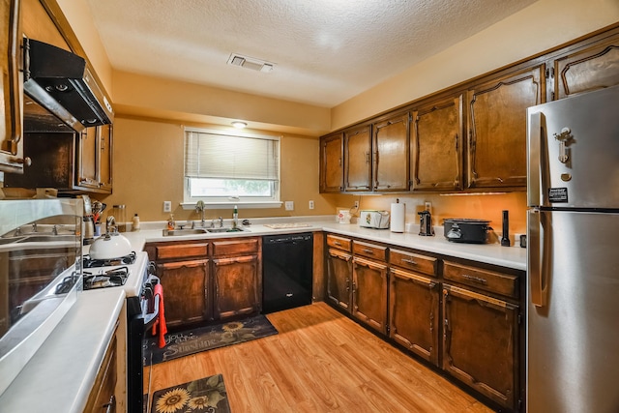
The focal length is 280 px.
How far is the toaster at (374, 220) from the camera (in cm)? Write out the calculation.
Edge pixels: (358, 218), (389, 221)
Physical size ≈ 33.0 cm
Size in pixels = sqrt((389 - 358)^2 + (221 - 218)^2) = 31 px
Depth = focal length * physical size / size in pixels = 280 * 33.0 / 31 = 298.1 cm
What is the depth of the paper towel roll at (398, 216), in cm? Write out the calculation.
Edge pixels: (397, 202), (397, 233)
Physical size ≈ 29.8 cm
Size in pixels = 233 - 202 = 31 px
Depth = focal length * physical size / size in pixels = 280 * 29.8 / 31 = 269.2 cm
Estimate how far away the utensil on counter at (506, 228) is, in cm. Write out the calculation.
Edge pixels: (505, 209), (505, 246)
Physical size ≈ 27.2 cm
Size in pixels = 246 - 209 = 37 px
Depth = focal length * physical size / size in pixels = 280 * 27.2 / 37 = 205.8 cm
